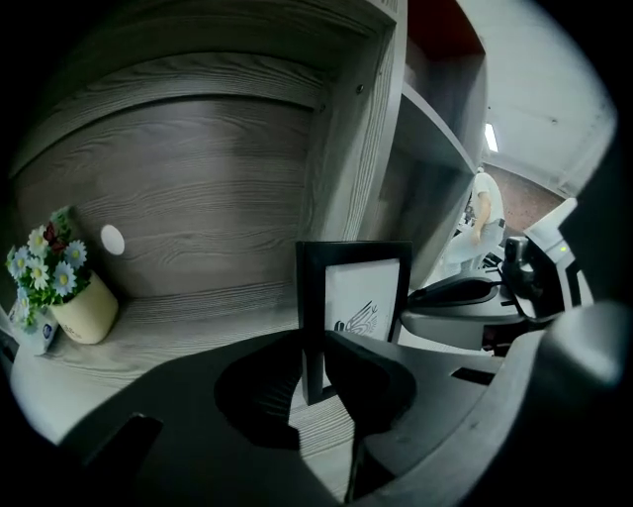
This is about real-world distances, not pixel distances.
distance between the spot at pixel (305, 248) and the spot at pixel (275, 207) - 13.5 cm
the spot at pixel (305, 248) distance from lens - 10.2 cm
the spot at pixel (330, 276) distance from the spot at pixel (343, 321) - 4.1 cm
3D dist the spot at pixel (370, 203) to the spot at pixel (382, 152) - 3.8 cm
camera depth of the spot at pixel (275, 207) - 20.9 cm
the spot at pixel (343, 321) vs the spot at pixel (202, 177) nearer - The spot at pixel (343, 321)
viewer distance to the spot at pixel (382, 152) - 8.7 cm
